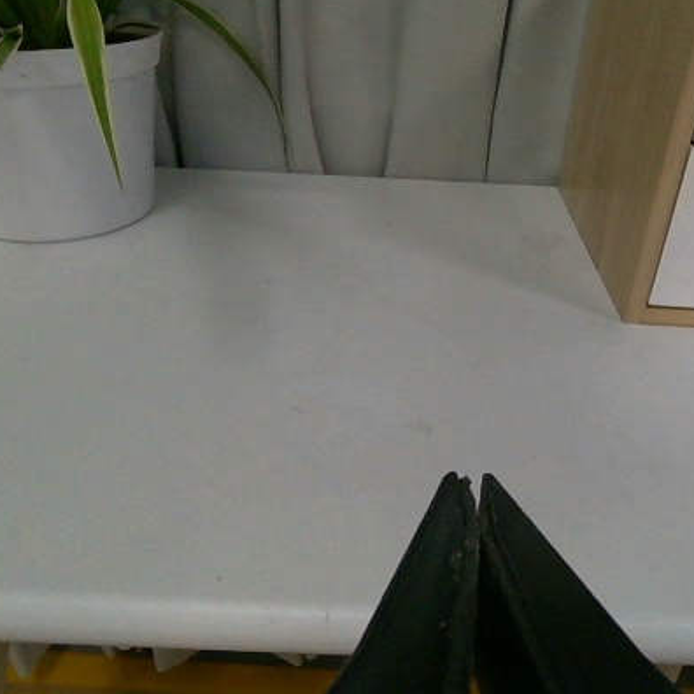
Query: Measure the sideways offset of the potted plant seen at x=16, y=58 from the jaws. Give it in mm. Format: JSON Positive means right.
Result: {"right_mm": -231}
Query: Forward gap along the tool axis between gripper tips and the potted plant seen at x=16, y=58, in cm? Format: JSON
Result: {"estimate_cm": 36.7}
